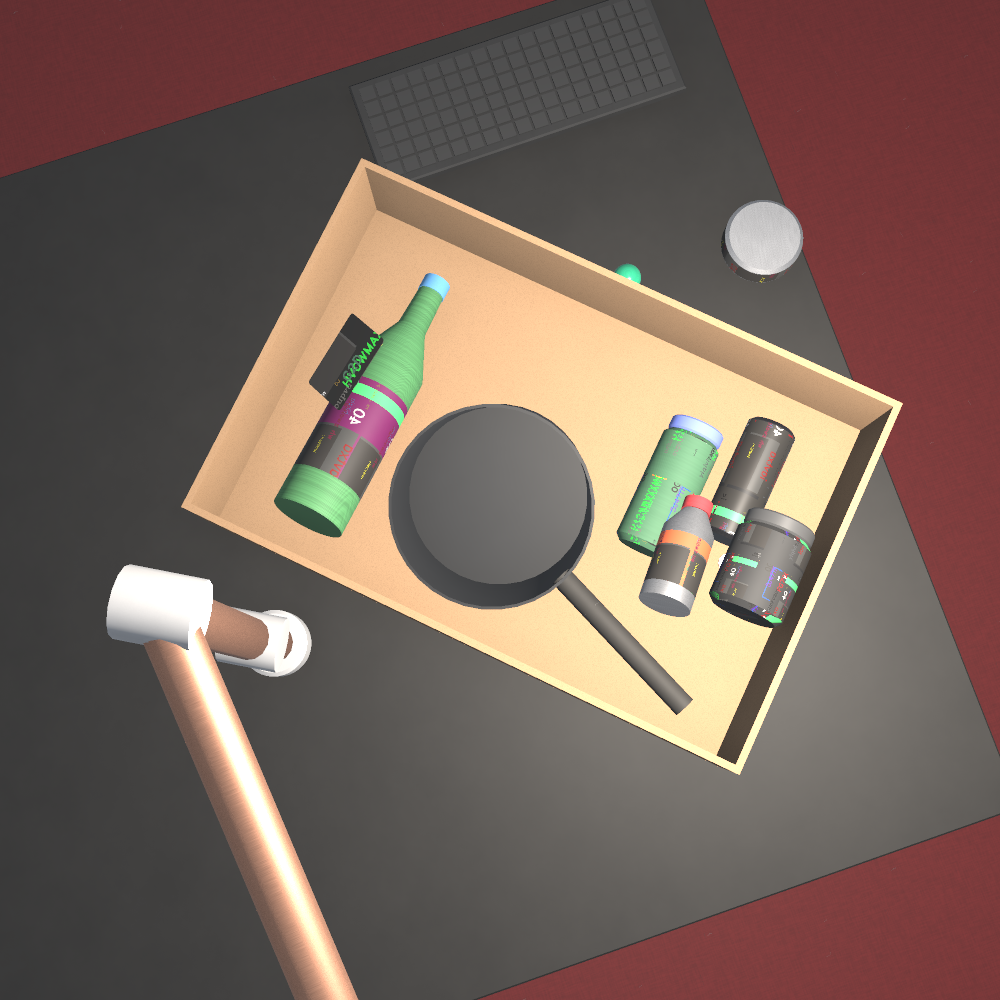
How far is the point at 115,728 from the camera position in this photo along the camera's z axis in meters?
1.308

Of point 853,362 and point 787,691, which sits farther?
point 853,362

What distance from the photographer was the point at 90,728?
1308mm

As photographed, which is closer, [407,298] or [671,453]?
[671,453]

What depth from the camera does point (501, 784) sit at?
129.7 cm

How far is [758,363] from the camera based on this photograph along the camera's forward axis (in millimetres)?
1291

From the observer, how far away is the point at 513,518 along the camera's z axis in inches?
51.47

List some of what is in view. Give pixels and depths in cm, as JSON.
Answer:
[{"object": "bottle", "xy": [679, 559], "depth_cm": 121.2}]

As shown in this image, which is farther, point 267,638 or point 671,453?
point 671,453

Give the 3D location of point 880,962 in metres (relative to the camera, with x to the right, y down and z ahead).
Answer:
(0.625, 0.760, 2.037)

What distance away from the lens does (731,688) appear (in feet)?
4.287

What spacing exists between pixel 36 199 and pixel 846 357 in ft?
4.539

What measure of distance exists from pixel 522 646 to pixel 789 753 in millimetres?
301

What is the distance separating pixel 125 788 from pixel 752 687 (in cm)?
66.1

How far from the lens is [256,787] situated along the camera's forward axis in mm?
859

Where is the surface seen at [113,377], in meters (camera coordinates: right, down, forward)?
(-0.425, -0.135, 1.363)

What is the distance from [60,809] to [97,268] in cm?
58.8

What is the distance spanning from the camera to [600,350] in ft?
4.464
